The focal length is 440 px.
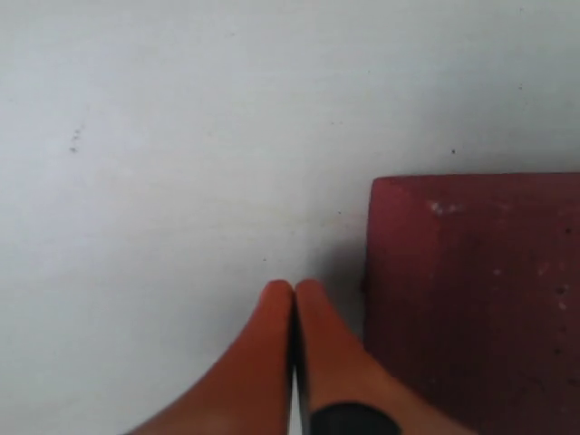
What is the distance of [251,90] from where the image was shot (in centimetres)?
14.1

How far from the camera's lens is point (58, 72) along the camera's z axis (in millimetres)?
132

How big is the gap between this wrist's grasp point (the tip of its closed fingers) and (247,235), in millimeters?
37

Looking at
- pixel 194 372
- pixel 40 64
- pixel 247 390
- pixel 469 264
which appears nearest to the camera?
pixel 247 390

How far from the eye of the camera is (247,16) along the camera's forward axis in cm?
13.7

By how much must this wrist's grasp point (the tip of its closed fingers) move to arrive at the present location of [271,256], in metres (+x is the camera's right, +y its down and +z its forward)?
(-0.007, -0.012, 0.030)

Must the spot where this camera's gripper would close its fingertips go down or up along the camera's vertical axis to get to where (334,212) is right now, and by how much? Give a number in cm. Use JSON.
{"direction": "up", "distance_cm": 2.7}

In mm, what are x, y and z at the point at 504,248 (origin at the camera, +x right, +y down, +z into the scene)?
(47, 11, 99)

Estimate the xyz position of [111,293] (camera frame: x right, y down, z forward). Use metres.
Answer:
(-0.056, 0.031, 0.143)

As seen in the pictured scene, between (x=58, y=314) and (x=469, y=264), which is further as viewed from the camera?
(x=58, y=314)

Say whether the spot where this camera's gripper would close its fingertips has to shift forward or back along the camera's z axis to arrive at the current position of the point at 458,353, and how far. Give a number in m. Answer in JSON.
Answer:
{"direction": "back", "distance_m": 0.019}

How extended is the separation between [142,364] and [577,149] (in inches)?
6.63

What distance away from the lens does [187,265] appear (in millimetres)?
145

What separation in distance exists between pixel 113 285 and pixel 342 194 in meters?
0.080

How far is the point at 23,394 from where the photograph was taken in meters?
0.144

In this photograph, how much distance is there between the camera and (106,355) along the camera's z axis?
14.6cm

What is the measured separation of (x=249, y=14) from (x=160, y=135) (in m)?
0.046

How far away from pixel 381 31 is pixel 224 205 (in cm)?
7.5

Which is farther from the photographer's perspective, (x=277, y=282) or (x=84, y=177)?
(x=84, y=177)

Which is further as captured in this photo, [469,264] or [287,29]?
[287,29]

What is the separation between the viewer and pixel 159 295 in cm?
14.5

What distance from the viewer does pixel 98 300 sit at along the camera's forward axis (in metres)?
0.143

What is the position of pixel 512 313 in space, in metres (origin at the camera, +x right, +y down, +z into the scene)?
(0.050, 0.026, 0.100)

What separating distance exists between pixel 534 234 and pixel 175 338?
0.364 ft

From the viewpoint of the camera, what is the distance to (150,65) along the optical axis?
13.5 cm

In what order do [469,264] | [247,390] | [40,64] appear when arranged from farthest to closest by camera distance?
[40,64] → [469,264] → [247,390]

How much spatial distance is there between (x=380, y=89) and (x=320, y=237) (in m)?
0.053
